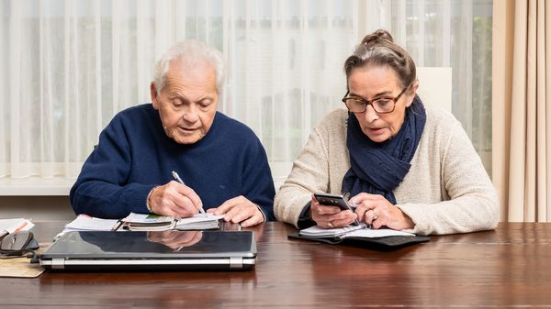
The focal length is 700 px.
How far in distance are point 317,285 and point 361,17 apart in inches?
88.4

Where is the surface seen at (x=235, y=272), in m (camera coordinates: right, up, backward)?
(-0.08, -0.23, -1.37)

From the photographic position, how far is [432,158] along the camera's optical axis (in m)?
2.06

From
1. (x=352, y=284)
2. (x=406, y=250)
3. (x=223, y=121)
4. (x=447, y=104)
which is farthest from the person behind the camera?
(x=447, y=104)

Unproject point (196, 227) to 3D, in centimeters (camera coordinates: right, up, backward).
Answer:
(-20, -19, -179)

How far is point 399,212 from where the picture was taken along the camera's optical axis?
5.79ft

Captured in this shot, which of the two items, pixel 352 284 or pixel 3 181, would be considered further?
pixel 3 181

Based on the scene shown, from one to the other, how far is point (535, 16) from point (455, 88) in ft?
1.59

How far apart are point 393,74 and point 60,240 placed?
3.39 ft

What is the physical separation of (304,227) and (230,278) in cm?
60

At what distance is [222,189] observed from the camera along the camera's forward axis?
226 cm

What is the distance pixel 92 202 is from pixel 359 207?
0.81 m

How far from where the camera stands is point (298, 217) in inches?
74.6

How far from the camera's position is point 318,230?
1.77 meters

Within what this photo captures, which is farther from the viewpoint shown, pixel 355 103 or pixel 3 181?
pixel 3 181

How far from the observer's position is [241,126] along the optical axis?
2.36m

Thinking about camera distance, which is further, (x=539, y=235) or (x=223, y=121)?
(x=223, y=121)

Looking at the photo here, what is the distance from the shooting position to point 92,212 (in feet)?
6.79

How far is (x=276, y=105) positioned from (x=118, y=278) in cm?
206

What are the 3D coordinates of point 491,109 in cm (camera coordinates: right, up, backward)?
(104, 22, -337)

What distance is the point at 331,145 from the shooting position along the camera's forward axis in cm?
220

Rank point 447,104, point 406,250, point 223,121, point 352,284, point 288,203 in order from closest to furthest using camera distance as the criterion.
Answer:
1. point 352,284
2. point 406,250
3. point 288,203
4. point 223,121
5. point 447,104

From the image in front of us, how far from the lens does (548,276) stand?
1344 mm
